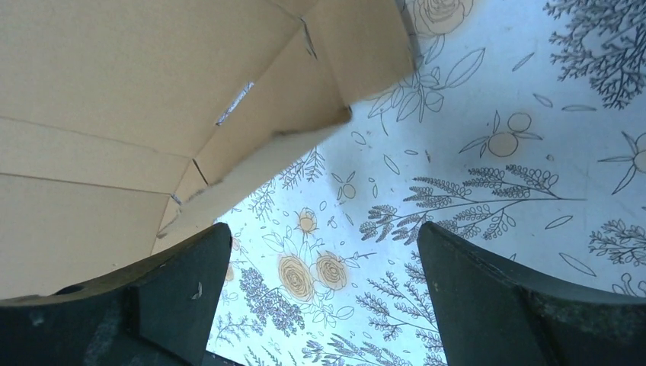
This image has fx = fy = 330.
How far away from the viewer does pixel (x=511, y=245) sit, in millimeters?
148 millimeters
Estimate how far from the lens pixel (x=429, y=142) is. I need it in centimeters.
16.1 centimeters
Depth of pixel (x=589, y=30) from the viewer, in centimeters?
11.3 centimeters
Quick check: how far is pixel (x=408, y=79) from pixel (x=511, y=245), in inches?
3.6 inches
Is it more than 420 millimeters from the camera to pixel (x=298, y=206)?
no
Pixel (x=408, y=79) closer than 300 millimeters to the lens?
yes
